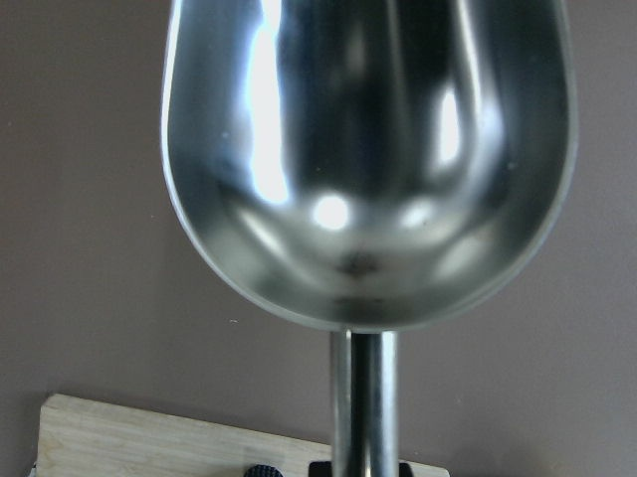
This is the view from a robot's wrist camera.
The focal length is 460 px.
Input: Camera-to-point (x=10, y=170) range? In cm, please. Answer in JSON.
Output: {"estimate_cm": 32}
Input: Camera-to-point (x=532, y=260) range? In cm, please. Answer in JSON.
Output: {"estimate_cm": 34}
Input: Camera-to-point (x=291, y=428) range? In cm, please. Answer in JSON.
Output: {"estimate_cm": 38}
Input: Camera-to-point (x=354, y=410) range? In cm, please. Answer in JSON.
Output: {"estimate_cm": 11}
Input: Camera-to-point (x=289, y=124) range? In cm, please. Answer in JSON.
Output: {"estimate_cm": 12}
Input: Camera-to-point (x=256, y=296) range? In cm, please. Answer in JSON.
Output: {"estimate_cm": 12}
